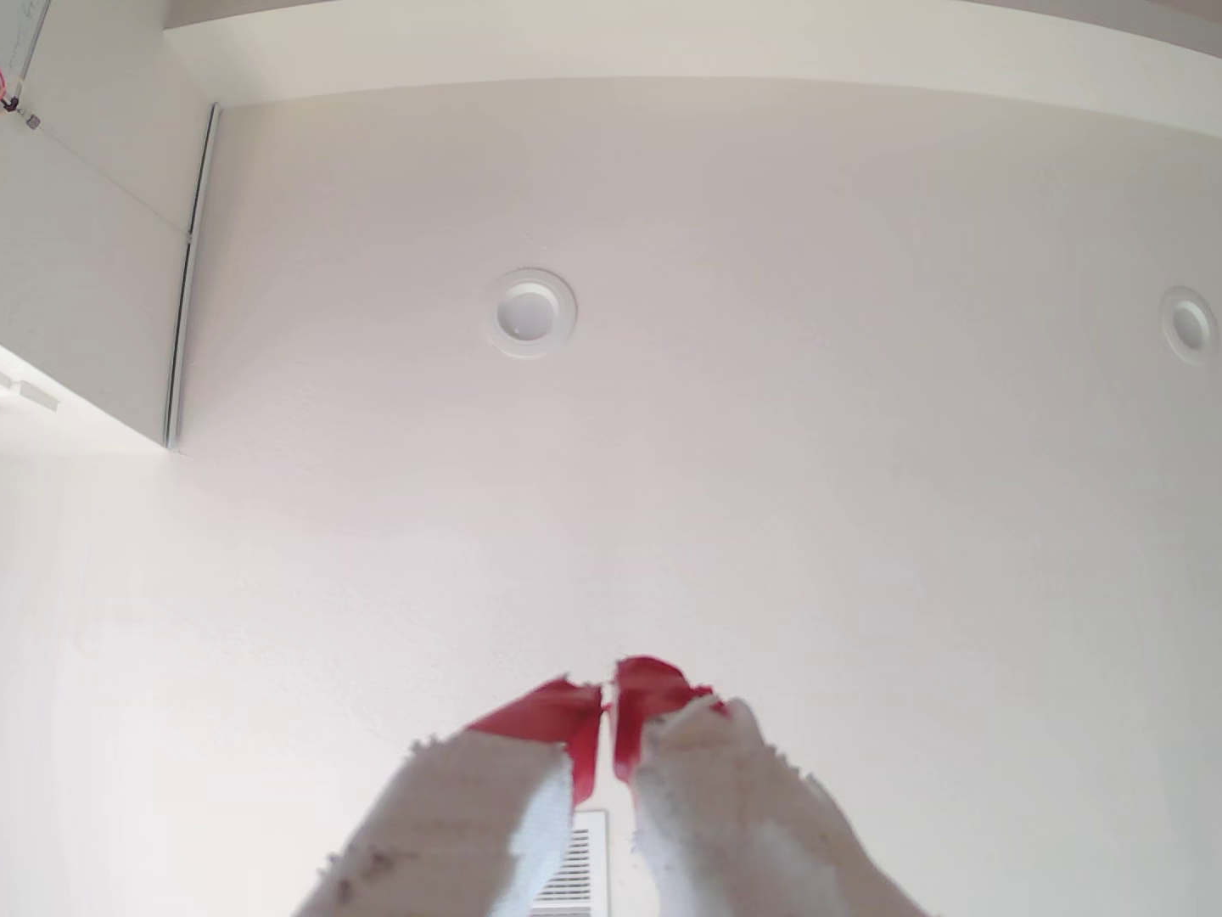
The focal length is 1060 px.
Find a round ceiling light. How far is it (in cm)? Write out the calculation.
Position in the image: (532, 300)
Opposite edges: (487, 307), (575, 319)
Size in the image = sqrt((575 - 487)^2 + (319 - 307)^2) = 89 px
Physical size ≈ 4.8 cm
Depth = focal length * physical size / size in the image = 1060 * 4.8 / 89 = 57.2 cm
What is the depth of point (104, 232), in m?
0.503
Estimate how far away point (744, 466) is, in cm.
51.8
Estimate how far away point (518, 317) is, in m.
0.554
